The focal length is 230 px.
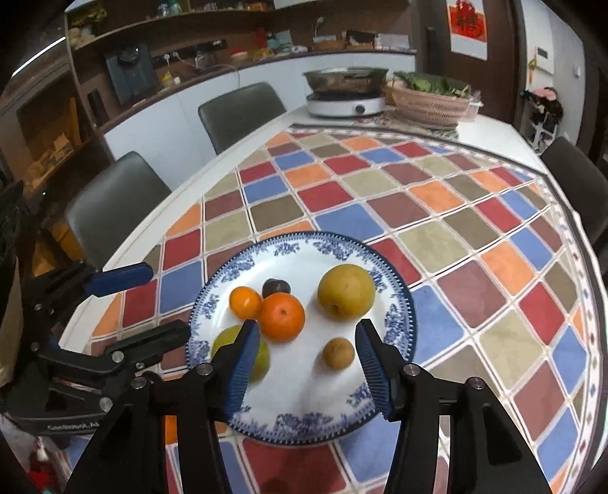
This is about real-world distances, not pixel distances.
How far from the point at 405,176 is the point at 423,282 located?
0.208 metres

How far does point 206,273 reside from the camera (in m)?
0.274

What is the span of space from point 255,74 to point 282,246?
1.388m

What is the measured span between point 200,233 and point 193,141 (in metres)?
0.874

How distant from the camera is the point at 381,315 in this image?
19.6 cm

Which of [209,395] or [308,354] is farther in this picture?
[308,354]

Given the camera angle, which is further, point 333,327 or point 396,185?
point 396,185

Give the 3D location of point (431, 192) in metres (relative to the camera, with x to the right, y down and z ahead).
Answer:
(0.189, -0.106, 0.310)

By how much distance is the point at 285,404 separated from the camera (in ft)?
0.529

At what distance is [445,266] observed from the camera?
0.226 metres

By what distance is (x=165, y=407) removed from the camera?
60mm

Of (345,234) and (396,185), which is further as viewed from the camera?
(396,185)

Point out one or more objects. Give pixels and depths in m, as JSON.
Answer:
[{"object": "checked cloth", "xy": [380, 182], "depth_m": 0.340}, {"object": "plate", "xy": [399, 315], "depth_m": 0.188}]

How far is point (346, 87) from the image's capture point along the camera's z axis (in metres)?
0.500

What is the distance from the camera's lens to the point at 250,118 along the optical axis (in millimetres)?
735

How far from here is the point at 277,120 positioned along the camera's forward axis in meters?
0.661

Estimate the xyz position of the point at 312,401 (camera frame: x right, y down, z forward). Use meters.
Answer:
(0.004, 0.109, 0.161)

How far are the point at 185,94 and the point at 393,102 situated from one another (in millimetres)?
887
